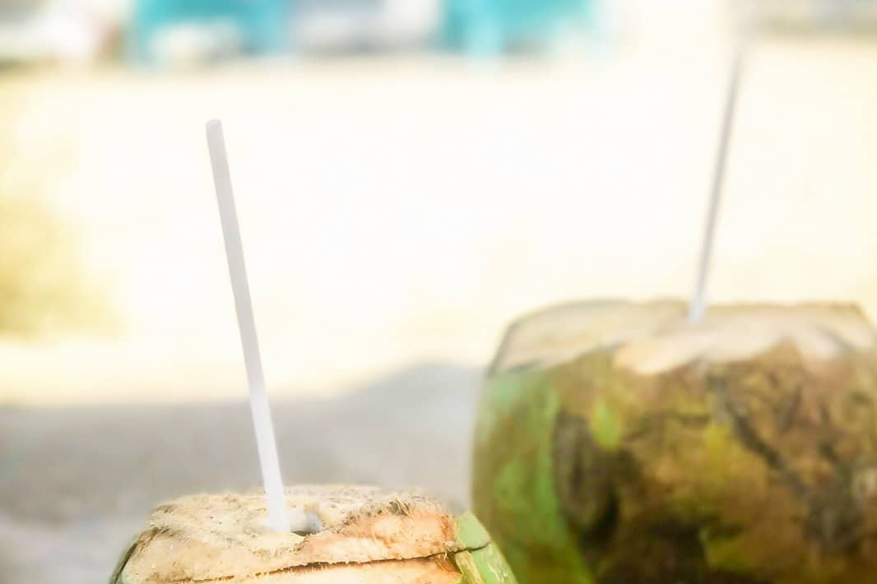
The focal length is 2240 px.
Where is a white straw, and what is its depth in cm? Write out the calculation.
Position in the image: (247, 332)
Edges: (211, 121), (282, 528)
Apparent size = √((282 - 211)² + (528 - 121)²) = 413 px
Actual size ≈ 13.6 cm
Depth = focal length · actual size / apparent size = 2240 · 13.6 / 413 = 73.8 cm
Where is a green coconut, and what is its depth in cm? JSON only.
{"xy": [709, 485], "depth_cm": 91.2}
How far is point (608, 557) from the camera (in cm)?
91.8
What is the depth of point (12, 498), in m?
1.210
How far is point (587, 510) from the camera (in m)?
0.916
